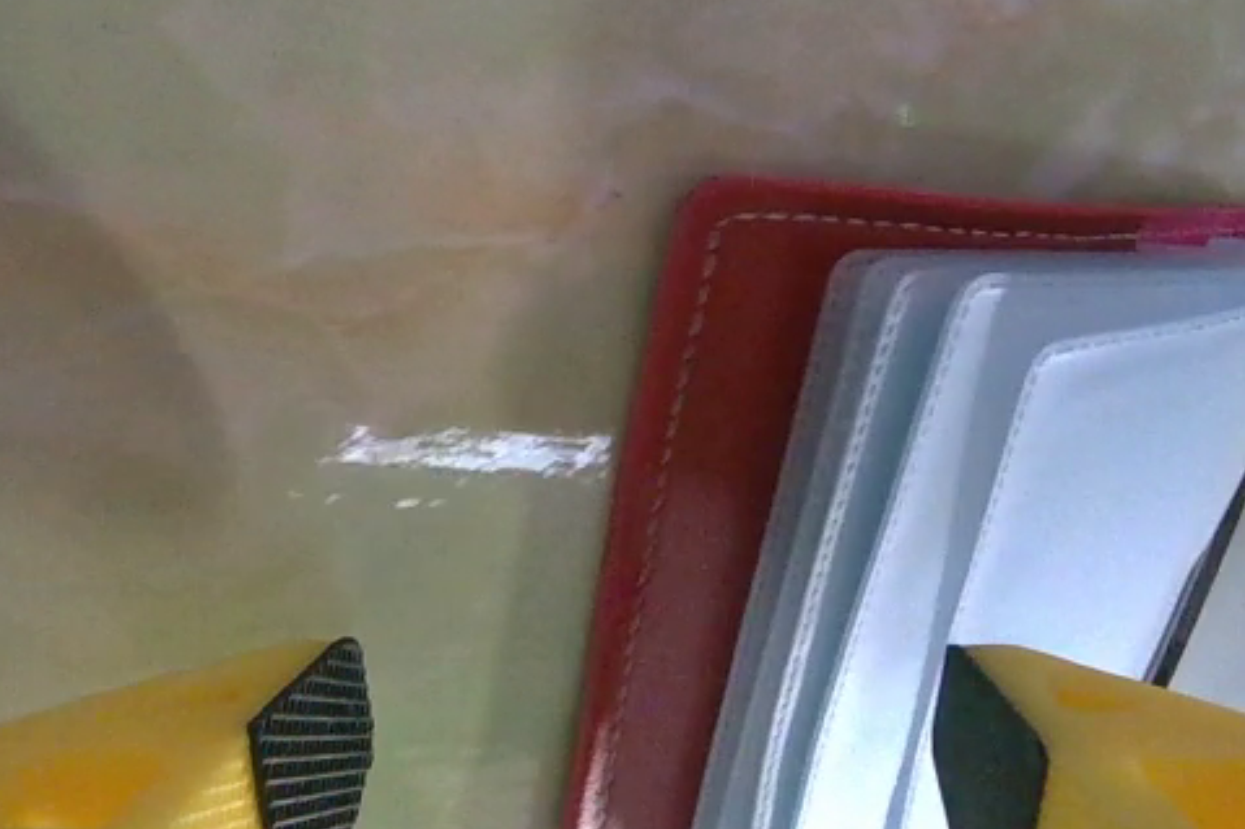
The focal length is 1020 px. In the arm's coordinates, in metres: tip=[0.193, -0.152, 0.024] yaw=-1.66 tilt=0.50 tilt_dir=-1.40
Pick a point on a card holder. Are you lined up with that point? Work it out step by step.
Card holder: pixel (1137, 435)
Going straight down, the gripper lands at: (586, 550)
Error right in the image: about 0.061 m
Error up in the image: about 0.007 m
Image right, in the arm's axes = (cos(yaw), sin(yaw)) = (cos(-1.66), sin(-1.66)) = (-0.089, -0.996)
Image up, in the arm's axes = (-sin(yaw), cos(yaw)) = (0.996, -0.089)
Move = error right * image right + error up * image up = 0.061 * (-0.089, -0.996) + 0.007 * (0.996, -0.089) = (0.002, -0.061) m
Target = tip + move = (0.193, -0.152) + (0.002, -0.061) = (0.195, -0.213) m
Distance to move = sqrt(0.002^2 + (-0.061)^2) = 0.061 m
Lined up (within 0.02 m)? 0.061 >= 0.02, so no
